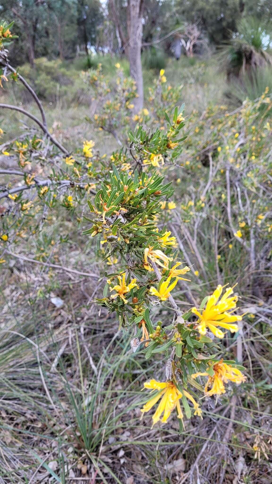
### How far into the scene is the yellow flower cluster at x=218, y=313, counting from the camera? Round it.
0.27m

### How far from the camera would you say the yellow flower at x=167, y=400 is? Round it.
0.29m

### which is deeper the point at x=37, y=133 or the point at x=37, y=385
the point at x=37, y=385

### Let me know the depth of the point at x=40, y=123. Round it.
0.56m

